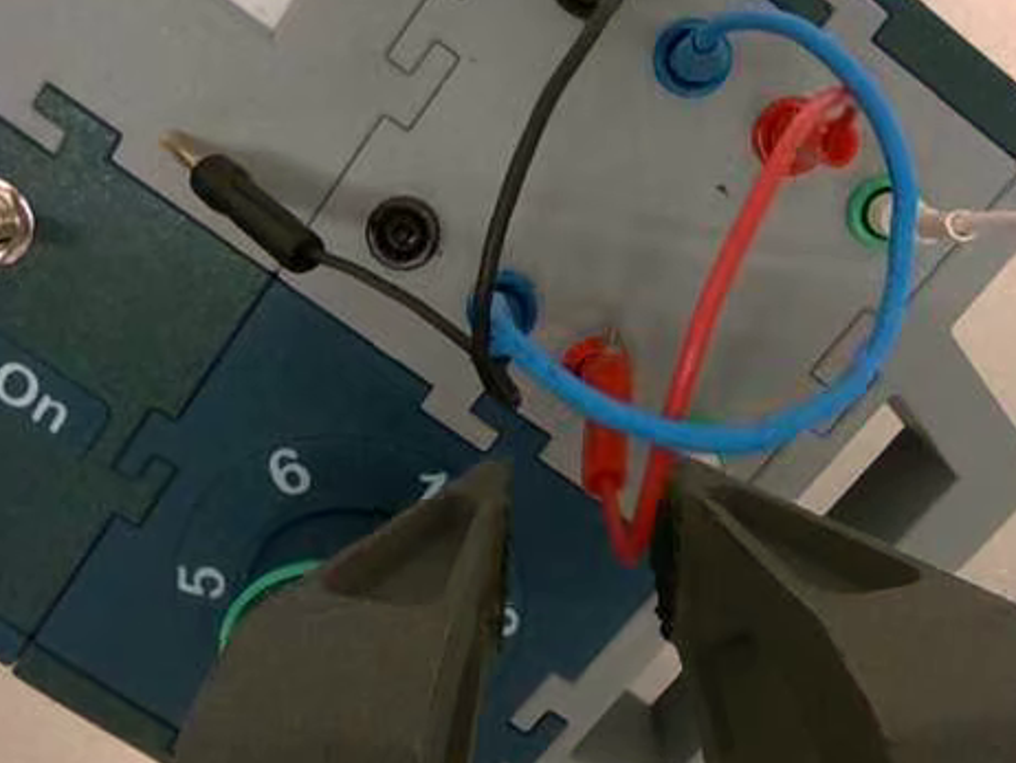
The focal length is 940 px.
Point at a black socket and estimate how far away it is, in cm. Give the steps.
Pixel: (405, 225)
Endpoints: (402, 196), (402, 269)
Size in the image = 269 − 196 = 73 px
Real size ≈ 1.4 cm
Distance from the camera = focal length × real size ÷ size in the image = 940 × 1.4 ÷ 73 = 18.0 cm
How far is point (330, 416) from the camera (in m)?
0.186
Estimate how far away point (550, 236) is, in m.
0.177
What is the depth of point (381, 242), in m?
0.175
